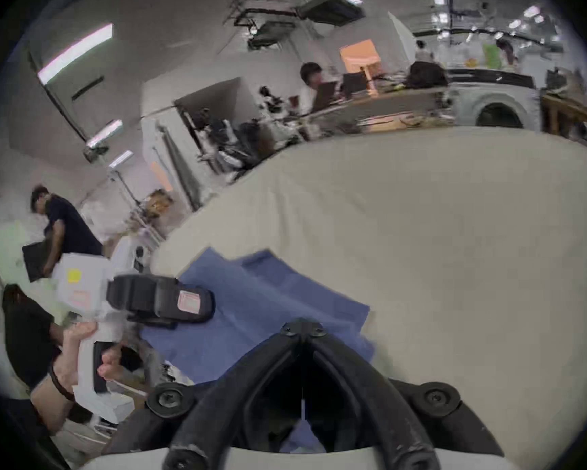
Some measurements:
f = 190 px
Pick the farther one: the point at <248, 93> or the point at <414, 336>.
The point at <248, 93>.
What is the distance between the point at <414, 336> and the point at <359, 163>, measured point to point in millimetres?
~507 millimetres.
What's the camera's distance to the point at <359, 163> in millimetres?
~536 millimetres.
